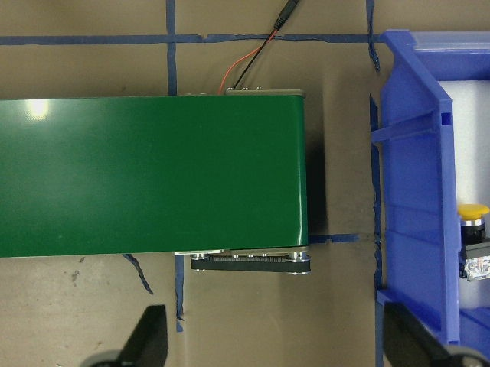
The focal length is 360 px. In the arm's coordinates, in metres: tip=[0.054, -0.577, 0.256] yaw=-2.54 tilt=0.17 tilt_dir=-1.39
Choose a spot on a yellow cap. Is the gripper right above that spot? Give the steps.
Yellow cap: pixel (470, 212)
Where the gripper would land: (246, 252)
Gap right in the picture ≈ 0.239 m
Gap up in the picture ≈ 0.032 m
Picture right, in the arm's axes = (cos(yaw), sin(yaw)) = (cos(-2.54), sin(-2.54)) = (-0.824, -0.566)
Picture up, in the arm's axes = (-sin(yaw), cos(yaw)) = (0.566, -0.824)
Move = gap right × picture right + gap up × picture up = 0.239 × (-0.824, -0.566) + 0.032 × (0.566, -0.824) = (-0.179, -0.162) m
New position = tip + move = (0.054, -0.577) + (-0.179, -0.162) = (-0.125, -0.739) m
Distance to move = √((-0.179)² + (-0.162)²) = 0.241 m
Lined up (within 0.02 m)? 0.241 ≥ 0.02, so no
